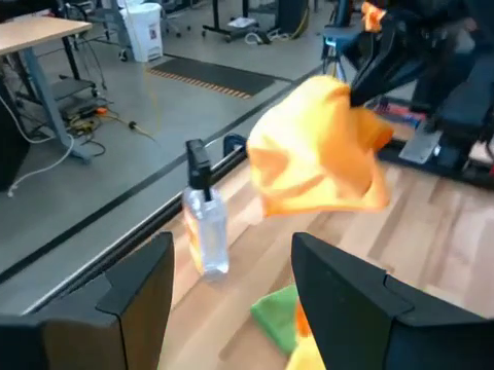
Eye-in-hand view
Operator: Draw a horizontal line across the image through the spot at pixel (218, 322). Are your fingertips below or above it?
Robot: above
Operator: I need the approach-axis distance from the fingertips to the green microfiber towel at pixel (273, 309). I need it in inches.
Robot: 10.8 in
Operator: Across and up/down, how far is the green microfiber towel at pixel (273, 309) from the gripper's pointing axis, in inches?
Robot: right by 3.3 in / down by 10.1 in
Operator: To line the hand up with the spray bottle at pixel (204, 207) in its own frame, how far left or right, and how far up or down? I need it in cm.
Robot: left by 1.0 cm / down by 11.7 cm
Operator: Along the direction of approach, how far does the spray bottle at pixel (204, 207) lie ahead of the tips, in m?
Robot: 0.306 m
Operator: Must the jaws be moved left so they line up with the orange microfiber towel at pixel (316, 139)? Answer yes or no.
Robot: no
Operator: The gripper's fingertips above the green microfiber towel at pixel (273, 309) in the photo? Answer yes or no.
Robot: yes
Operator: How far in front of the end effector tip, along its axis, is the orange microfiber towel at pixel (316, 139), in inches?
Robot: 7.8 in
